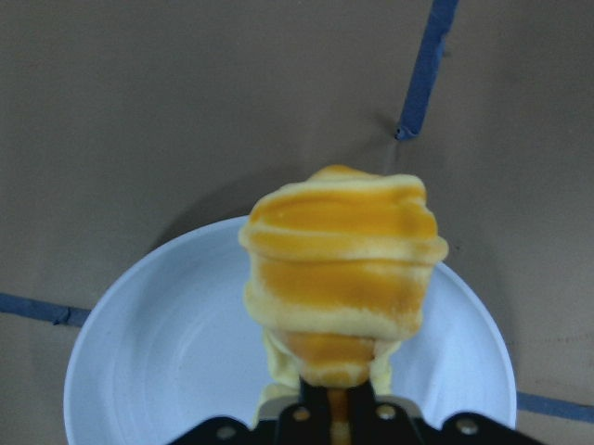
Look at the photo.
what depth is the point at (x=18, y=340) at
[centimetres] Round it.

It's about 21 cm away.

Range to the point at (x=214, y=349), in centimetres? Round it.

It's roughly 21 cm from the lens.

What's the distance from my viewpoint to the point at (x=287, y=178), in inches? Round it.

Its depth is about 8 in.

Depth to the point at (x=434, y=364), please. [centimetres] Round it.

It's roughly 21 cm from the lens.

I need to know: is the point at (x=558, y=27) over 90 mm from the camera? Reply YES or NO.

YES

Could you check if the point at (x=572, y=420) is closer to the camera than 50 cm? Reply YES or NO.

YES

